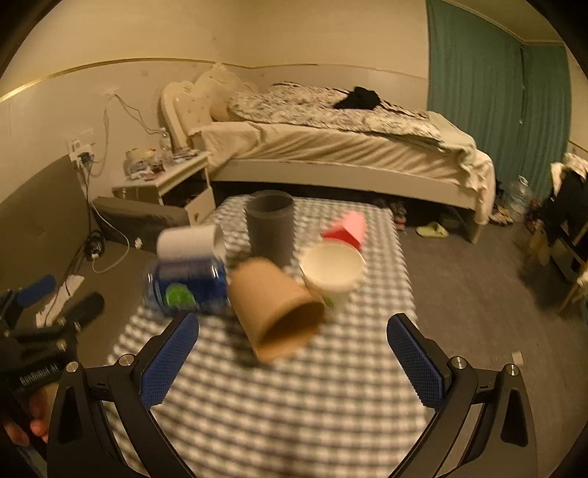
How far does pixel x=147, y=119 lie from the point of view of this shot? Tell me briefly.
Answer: The camera is 101.6 centimetres from pixel x=147, y=119.
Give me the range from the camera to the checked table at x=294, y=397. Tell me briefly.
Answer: Close to 19.6 centimetres.
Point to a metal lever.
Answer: I don't see any metal lever in this image.
